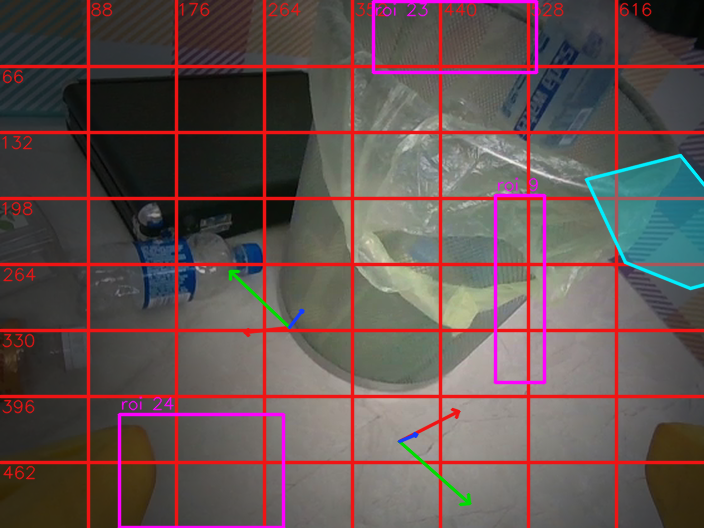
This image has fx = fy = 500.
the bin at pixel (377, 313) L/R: left
